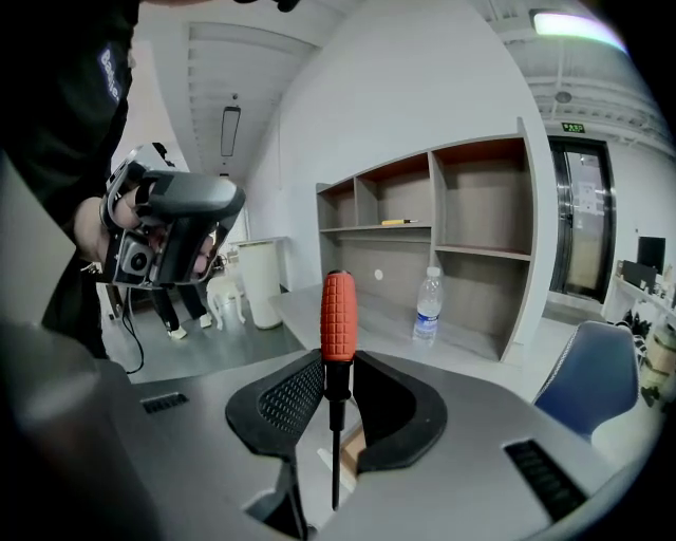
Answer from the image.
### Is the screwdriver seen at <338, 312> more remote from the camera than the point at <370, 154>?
no

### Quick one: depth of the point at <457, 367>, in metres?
0.305 m

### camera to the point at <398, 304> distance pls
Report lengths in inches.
26.5 in

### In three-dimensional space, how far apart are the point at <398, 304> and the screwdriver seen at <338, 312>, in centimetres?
64.2 cm

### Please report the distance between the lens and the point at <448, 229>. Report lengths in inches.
18.1 in

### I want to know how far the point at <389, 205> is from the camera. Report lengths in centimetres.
62.9 cm

